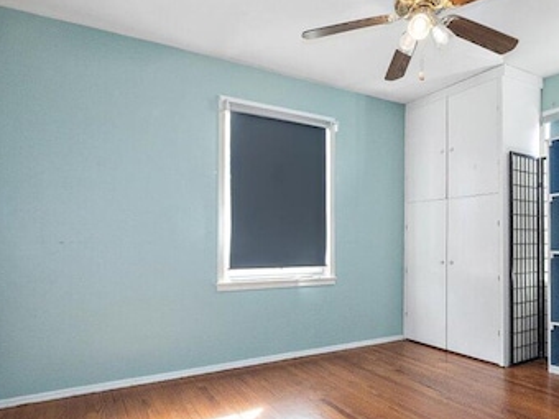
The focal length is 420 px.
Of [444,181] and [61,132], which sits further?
[444,181]

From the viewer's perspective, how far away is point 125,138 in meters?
3.46

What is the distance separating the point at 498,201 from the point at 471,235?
438 millimetres

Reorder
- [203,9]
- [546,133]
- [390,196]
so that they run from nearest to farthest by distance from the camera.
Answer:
[203,9] < [546,133] < [390,196]

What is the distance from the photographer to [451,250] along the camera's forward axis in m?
4.02

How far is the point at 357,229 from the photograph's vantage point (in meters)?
4.37

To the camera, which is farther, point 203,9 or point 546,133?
point 546,133

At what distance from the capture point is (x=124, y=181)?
3.43m

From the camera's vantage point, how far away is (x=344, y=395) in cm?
290

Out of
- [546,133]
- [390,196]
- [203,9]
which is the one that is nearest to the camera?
[203,9]

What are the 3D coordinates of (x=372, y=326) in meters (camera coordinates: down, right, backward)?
(1.29, 1.04, -4.36)

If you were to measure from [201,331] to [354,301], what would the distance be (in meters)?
1.61

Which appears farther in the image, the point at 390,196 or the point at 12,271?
the point at 390,196

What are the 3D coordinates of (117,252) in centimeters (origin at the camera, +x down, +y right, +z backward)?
(35, -120, -337)

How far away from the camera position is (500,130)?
359 centimetres

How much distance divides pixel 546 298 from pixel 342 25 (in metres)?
3.14

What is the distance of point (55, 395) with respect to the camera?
122 inches

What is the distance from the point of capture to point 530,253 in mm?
3640

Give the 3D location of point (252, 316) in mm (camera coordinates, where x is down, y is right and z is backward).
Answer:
(988, -215, -3786)

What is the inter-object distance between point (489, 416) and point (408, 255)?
2.31 meters

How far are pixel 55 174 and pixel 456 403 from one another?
128 inches

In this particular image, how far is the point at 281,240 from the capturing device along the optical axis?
13.2ft

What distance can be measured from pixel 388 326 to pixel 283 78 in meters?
2.83
